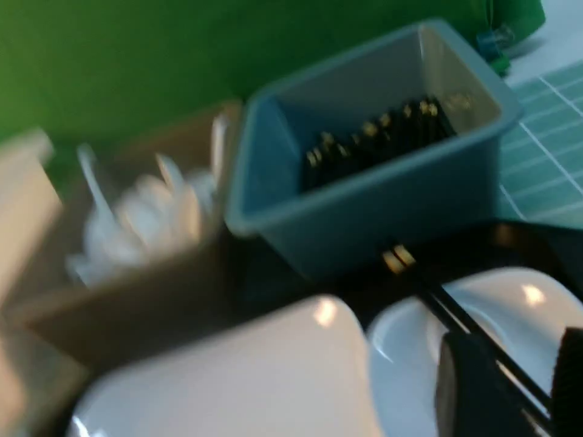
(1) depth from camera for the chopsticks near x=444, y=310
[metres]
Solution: 0.326
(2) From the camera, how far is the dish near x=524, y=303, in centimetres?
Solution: 31.3
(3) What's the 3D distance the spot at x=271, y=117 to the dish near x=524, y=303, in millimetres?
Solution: 390
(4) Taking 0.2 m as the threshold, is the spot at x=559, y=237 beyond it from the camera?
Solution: Yes
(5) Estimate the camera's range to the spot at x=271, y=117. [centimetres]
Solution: 62.9
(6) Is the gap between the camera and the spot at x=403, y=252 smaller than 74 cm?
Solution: Yes
